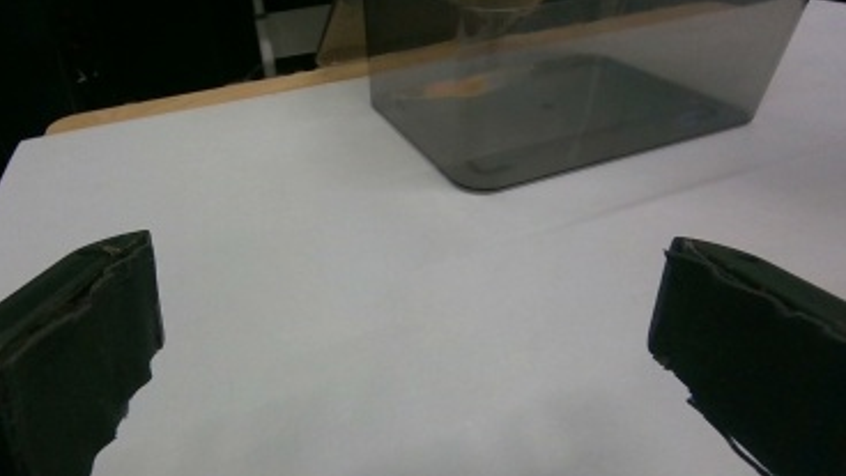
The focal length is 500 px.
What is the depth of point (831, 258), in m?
0.221
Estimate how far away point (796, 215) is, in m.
0.247
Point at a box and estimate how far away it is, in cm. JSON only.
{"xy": [557, 65], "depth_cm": 24.4}
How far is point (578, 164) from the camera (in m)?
0.288
